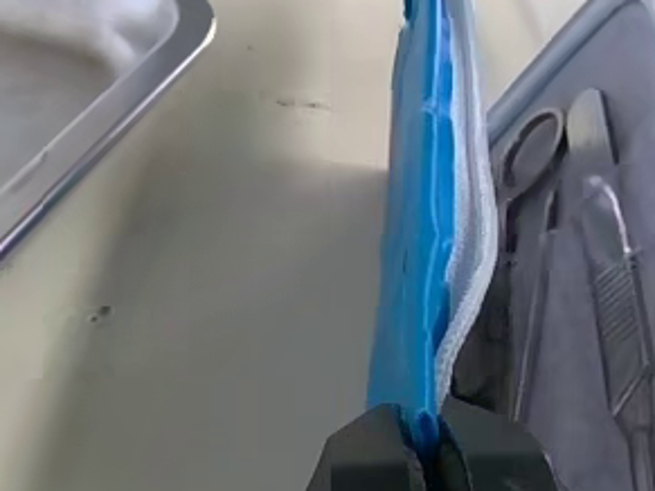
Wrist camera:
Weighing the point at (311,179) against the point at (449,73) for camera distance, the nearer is the point at (449,73).
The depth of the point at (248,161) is 24.4cm.
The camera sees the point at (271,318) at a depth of 19.3cm.
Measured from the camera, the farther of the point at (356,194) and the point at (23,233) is the point at (356,194).
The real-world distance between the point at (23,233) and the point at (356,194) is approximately 8.4cm.
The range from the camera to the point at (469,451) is 7.7cm.
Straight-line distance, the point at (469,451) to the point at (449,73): 6.9cm.
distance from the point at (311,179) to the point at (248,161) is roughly 1.8cm
